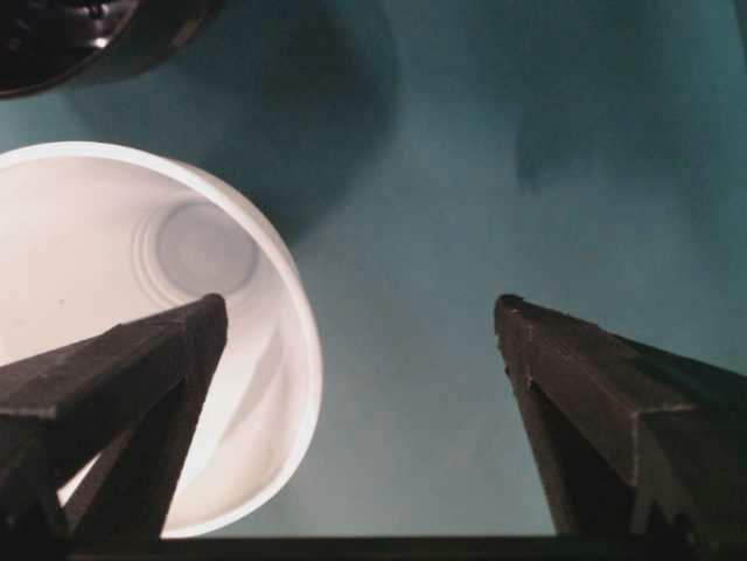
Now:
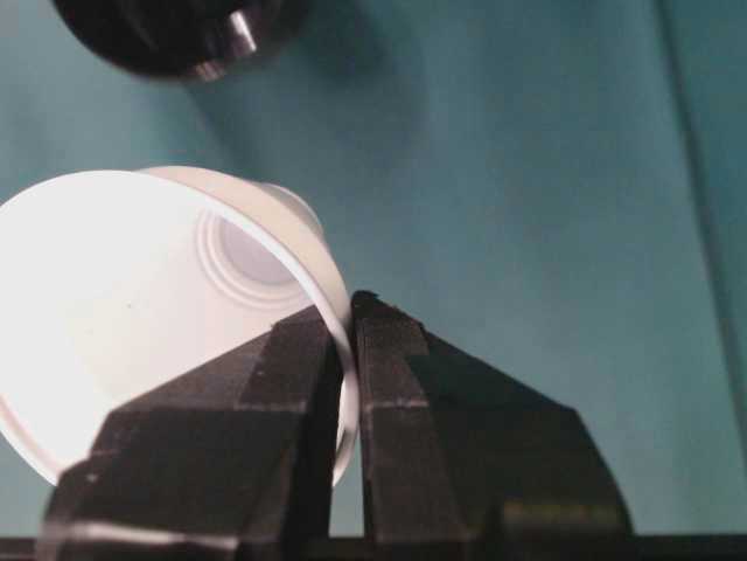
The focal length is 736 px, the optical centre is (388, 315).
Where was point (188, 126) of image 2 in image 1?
[58, 130]
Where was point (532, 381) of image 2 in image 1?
hidden
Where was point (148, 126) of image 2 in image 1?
[1, 131]
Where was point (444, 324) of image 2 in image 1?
[430, 395]
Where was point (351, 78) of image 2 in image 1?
[291, 58]
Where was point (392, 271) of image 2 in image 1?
[358, 327]
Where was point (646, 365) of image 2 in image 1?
hidden
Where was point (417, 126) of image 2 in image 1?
[388, 126]
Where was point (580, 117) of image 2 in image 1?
[624, 111]
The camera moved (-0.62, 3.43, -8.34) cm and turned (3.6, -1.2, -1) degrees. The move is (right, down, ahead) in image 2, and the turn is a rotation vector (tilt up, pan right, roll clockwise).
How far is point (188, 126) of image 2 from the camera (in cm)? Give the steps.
In image 1: (58, 130)
Lens distortion: small
Corrected for the turn = (58, 130) rotated by (-3.6, 1.2, 1) degrees = (84, 174)
Disparity in x = 84 − 188 = -104 px
Pixels from centre = 84 − 388 = -304 px
Depth = (focal length × move right − pixels from centre × move ahead) ÷ disparity = (736 × (-0.62) − (-304) × (-8.34)) ÷ (-104) = (-456.32 − 2535.36) ÷ (-104) = -2991.68 ÷ (-104) = 28.8 cm
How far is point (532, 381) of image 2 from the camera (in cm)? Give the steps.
In image 1: hidden, so can't triangulate
Depth ≈ 30.7 cm
